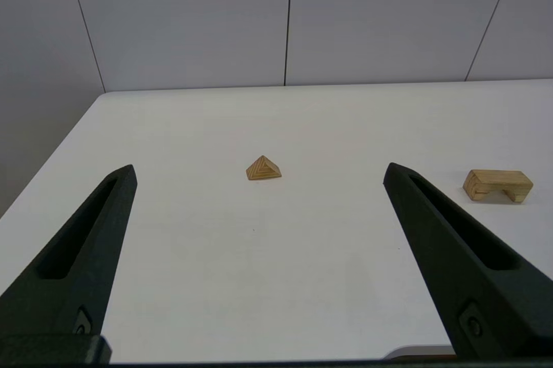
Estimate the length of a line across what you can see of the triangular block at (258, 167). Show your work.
Physical size ≈ 4.2 cm
Endpoints: (247, 169), (276, 165)
Size in the image = √((276 - 247)² + (169 - 165)²) = 29 px
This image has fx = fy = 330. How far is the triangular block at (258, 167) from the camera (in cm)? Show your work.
Depth = focal length × physical size / size in the image = 330 × 4.2 / 29 = 47.8 cm
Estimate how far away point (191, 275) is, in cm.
34.5
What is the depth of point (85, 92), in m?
0.731
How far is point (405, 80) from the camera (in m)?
0.717
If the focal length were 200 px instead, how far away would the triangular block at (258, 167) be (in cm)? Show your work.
Depth = focal length × physical size / size in the image = 200 × 4.2 / 29 = 29.0 cm
